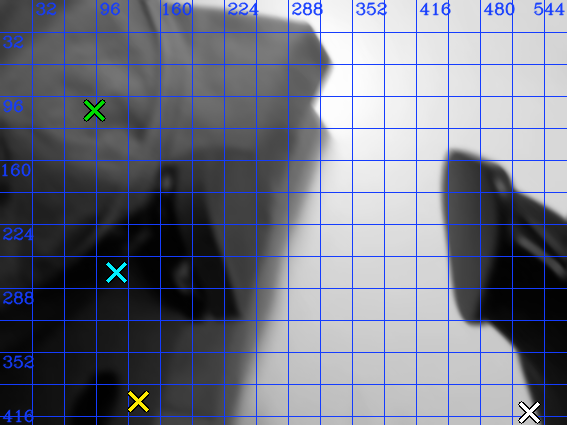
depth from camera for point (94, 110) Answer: 17.8 cm
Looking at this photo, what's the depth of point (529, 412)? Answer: 17.3 cm
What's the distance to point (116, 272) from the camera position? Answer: 7.5 cm
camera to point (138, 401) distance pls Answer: 8.0 cm
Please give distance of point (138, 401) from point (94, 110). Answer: 13.2 cm
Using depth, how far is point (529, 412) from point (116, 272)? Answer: 19.0 cm
